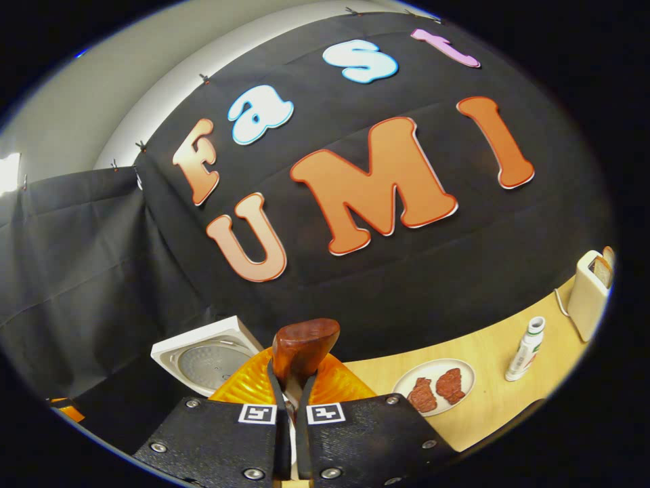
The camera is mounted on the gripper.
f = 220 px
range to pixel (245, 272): 74.2 centimeters
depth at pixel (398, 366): 51.2 centimeters
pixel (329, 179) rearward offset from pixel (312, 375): 45.2 centimeters
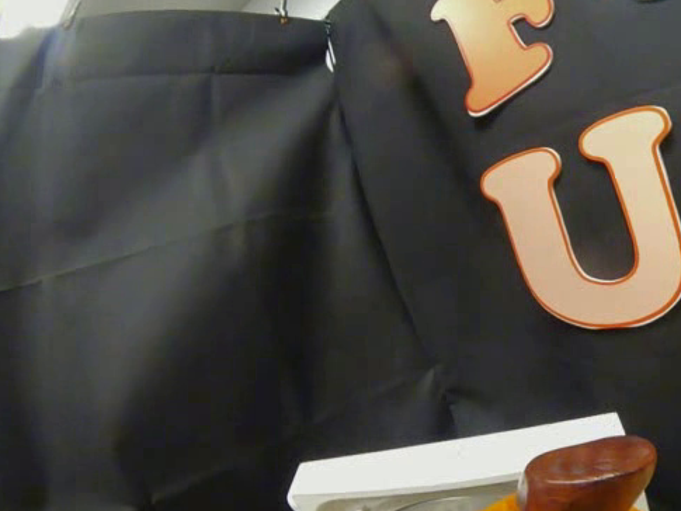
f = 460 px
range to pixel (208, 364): 66.2 centimeters
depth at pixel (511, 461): 20.7 centimeters
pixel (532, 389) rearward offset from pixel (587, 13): 19.0 centimeters
